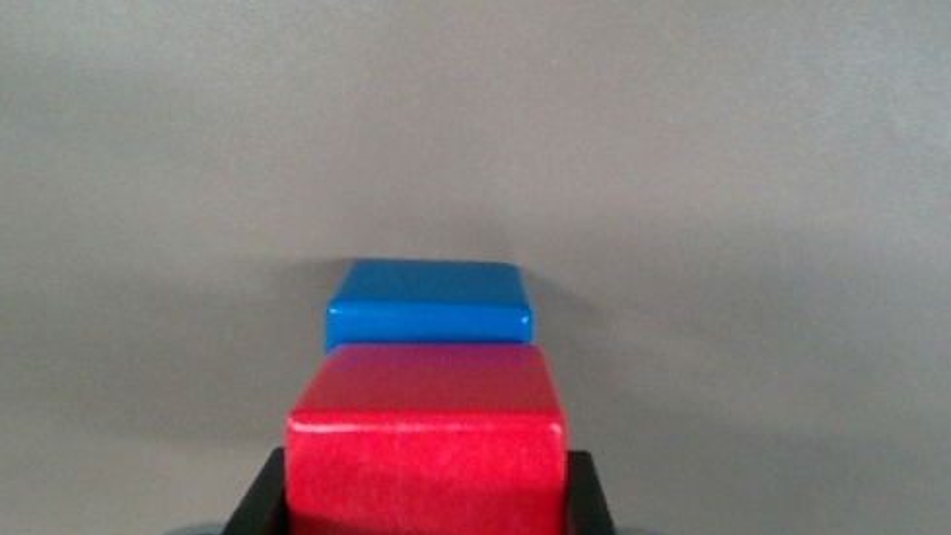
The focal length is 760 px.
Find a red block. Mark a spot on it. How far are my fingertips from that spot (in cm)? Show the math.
Where the fingertips would meet: pixel (437, 493), depth ≈ 16.4 cm
Red block: pixel (428, 450), depth ≈ 13.3 cm
Ahead = object depth - fingertip depth = 13.3 - 16.4 = -3.1 cm
Right of the fingertips ≈ 0.1 cm
Down from the fingertips ≈ -1.9 cm
Distance = √(ahead² + right² + down²) = √((-3.1)² + 0.1² + (-1.9)²) = 3.6 cm
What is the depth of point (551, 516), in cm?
13.4
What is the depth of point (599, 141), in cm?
22.2
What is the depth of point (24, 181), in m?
0.22
